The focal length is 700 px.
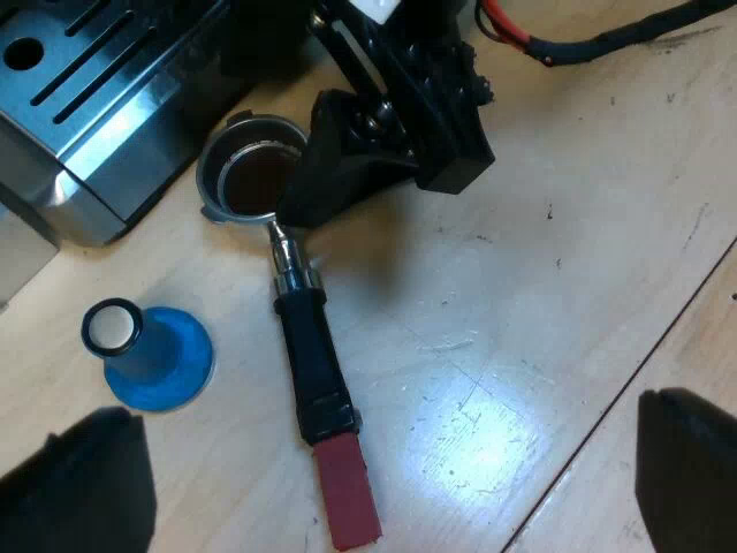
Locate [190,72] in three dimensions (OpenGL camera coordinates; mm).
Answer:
(-90, 107, -337)

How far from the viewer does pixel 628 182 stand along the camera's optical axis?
37.4cm

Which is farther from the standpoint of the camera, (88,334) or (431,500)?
(431,500)

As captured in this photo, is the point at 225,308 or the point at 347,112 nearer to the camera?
the point at 347,112

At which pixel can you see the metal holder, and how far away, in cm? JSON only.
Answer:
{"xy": [302, 346], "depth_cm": 32.2}

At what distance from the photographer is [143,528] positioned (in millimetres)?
114

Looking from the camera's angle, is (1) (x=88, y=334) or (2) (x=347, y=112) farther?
(1) (x=88, y=334)

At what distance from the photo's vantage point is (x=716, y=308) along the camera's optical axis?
0.353 meters

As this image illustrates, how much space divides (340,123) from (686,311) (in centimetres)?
21.7

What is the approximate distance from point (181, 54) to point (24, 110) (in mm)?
76

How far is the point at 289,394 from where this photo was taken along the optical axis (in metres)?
0.341

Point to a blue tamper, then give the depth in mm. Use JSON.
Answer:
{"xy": [150, 351], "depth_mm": 295}

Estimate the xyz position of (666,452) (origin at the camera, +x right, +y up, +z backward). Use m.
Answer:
(0.045, -0.025, -0.109)

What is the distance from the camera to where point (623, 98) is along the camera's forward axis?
39.0cm

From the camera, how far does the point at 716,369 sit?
34.4 centimetres

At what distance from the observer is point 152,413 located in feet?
1.109

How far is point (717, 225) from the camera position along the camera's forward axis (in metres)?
0.367

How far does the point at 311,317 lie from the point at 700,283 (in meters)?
0.198

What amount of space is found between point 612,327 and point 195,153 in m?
0.233

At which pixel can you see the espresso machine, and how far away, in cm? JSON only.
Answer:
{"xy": [92, 104], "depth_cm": 32.6}
